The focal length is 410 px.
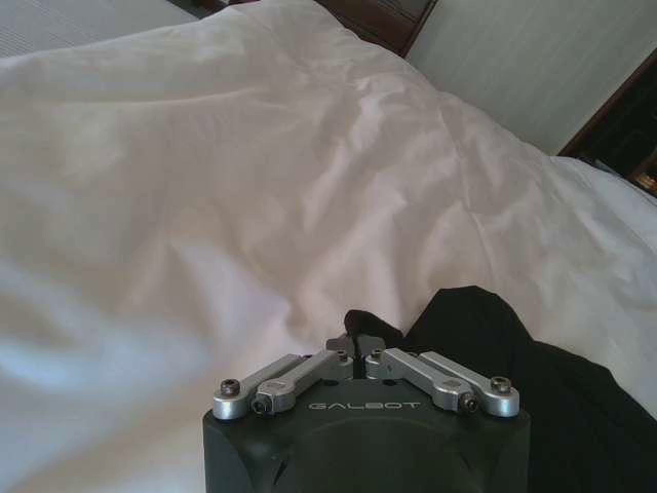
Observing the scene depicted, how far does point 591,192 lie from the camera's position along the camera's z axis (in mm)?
1150

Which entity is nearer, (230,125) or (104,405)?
(104,405)

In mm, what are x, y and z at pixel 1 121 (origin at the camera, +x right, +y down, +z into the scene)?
(-189, -75, 231)

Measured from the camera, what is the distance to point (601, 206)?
100.4cm

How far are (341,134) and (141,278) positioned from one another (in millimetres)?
381

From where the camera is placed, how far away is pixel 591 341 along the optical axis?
44.2 centimetres

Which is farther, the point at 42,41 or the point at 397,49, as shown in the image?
the point at 397,49

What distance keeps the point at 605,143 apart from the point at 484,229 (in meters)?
3.205

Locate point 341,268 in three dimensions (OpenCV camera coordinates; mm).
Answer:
(9, 14, 328)

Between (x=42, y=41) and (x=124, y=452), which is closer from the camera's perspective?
(x=124, y=452)

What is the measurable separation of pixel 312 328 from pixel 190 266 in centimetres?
8.6

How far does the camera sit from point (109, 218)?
231 mm

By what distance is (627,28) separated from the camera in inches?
108.04

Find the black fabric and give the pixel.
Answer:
(516, 379)

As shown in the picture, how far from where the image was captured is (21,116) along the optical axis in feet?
0.798

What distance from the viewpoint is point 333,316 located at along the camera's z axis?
27.6 centimetres

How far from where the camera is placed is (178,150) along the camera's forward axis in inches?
12.46

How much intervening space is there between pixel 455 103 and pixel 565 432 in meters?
1.062
